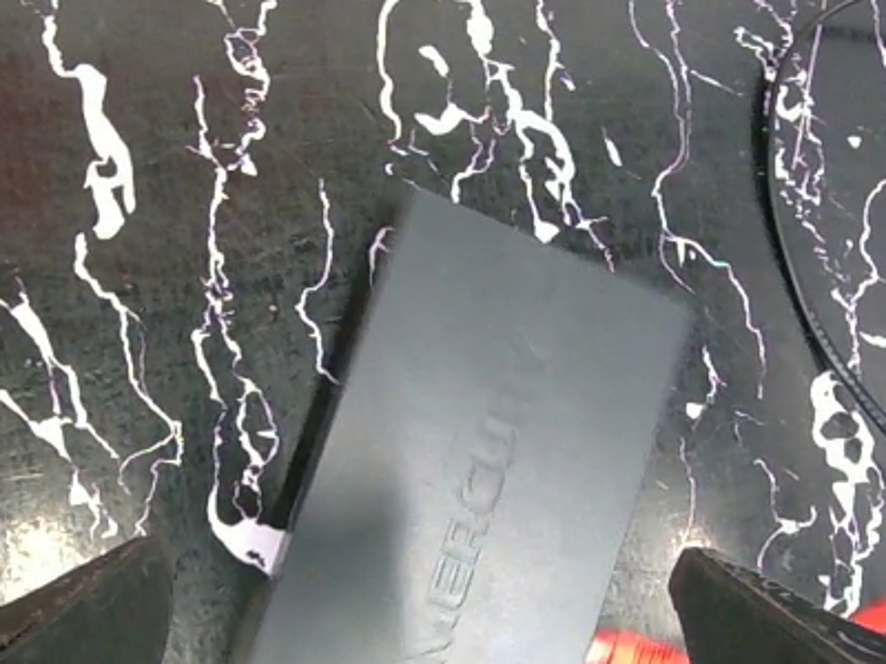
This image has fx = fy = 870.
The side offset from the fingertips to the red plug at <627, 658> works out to 2.6 inches right.
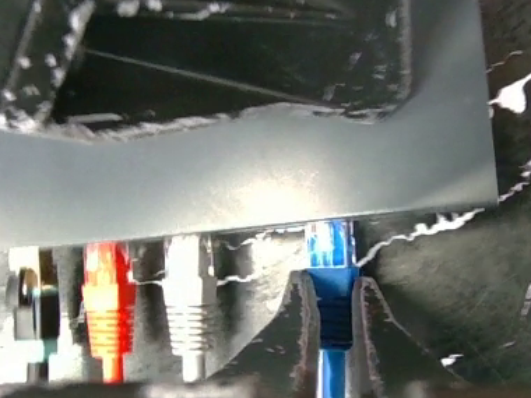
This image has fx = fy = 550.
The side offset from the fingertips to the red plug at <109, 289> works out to 2.7 inches left.
